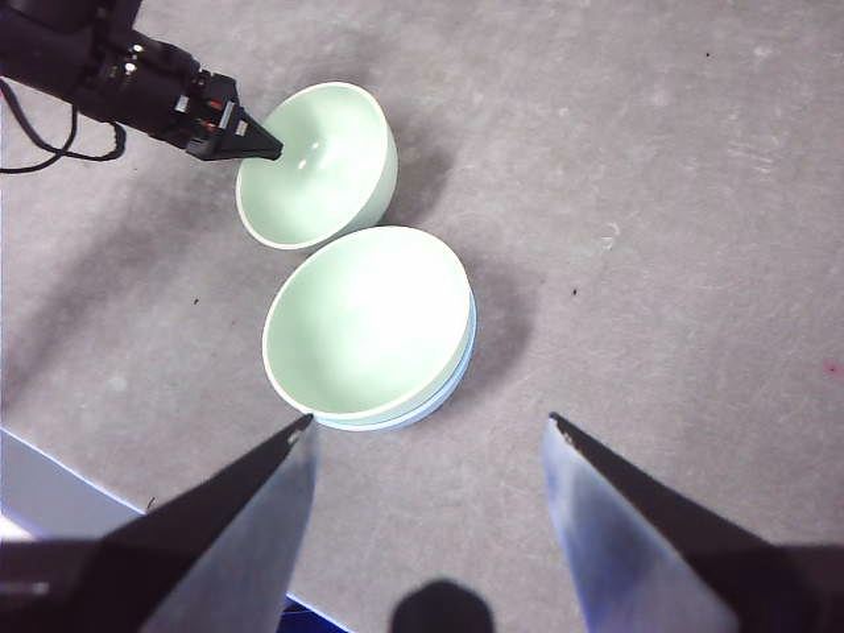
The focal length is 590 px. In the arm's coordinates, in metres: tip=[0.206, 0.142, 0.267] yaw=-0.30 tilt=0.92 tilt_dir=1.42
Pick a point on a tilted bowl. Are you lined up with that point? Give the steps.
Tilted bowl: at (323, 158)
Going straight down, the gripper lands at: (514, 594)
Error right in the image ≈ -0.139 m
Error up in the image ≈ 0.332 m
Image right, in the arm's axes = (cos(yaw), sin(yaw)) = (cos(-0.30), sin(-0.30)) = (0.955, -0.296)
Image up, in the arm's axes = (-sin(yaw), cos(yaw)) = (0.296, 0.955)
Move = error right × image right + error up × image up = -0.139 × (0.955, -0.296) + 0.332 × (0.296, 0.955) = (-0.034, 0.358) m
Goal = tip + move = (0.206, 0.142) + (-0.034, 0.358) = (0.172, 0.500) m
Length of the move = √((-0.034)² + 0.358²) = 0.360 m
Lined up (within 0.02 m)? 0.360 ≥ 0.02, so no
